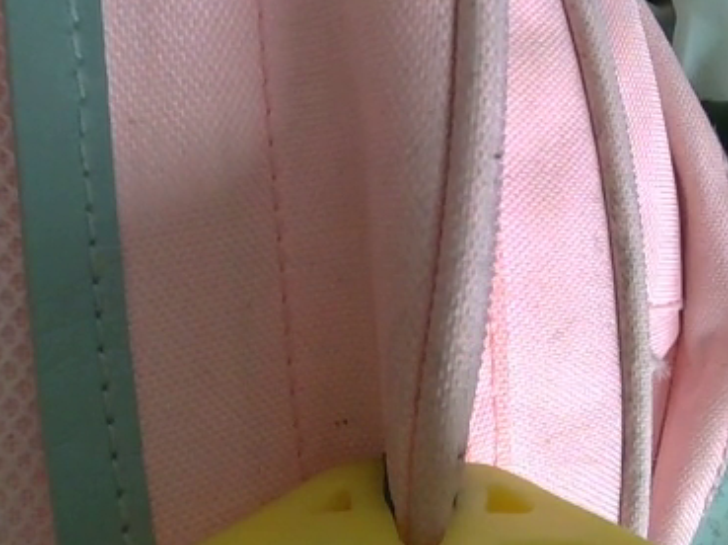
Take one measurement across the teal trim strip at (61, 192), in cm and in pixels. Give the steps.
True size ≈ 1.1 cm
Endpoints: (21, 196), (113, 187)
Apparent size = √((113 - 21)² + (196 - 187)²) = 92 px
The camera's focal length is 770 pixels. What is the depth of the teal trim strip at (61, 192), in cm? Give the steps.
Depth = focal length · true size / apparent size = 770 · 1.1 / 92 = 9.2 cm
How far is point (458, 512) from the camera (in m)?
0.08
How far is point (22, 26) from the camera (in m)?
0.09
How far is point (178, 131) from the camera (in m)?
0.10
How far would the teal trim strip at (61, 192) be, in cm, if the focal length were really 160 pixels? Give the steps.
Depth = focal length · true size / apparent size = 160 · 1.1 / 92 = 1.9 cm
